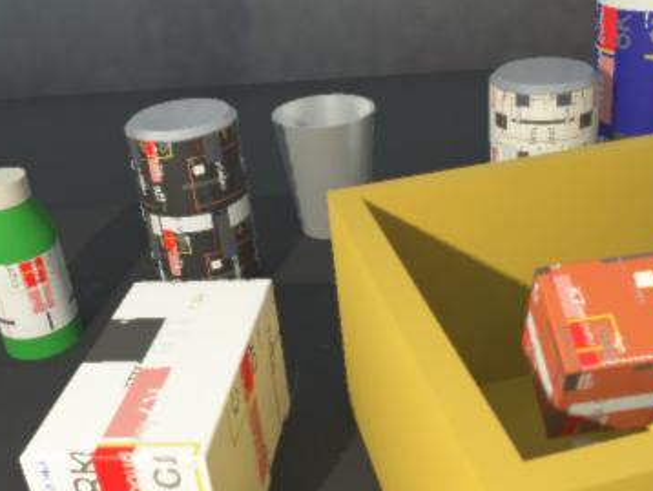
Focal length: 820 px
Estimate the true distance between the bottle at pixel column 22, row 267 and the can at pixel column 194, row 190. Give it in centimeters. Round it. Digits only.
10
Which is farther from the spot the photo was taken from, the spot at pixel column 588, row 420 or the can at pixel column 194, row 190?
can at pixel column 194, row 190
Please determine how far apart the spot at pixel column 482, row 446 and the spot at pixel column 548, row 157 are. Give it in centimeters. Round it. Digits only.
20
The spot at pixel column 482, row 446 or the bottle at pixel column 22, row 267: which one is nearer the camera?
spot at pixel column 482, row 446
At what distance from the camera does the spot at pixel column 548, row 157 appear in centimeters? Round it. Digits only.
38
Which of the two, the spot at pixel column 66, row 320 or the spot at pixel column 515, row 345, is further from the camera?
spot at pixel column 66, row 320
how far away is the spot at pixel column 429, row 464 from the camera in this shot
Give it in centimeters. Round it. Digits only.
26
